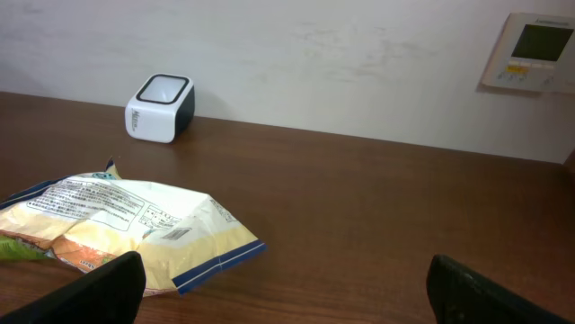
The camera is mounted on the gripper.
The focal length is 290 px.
<question>fingertips—the barcode seen at [176, 233] distance? I need it in cm.</question>
<answer>18.8 centimetres</answer>
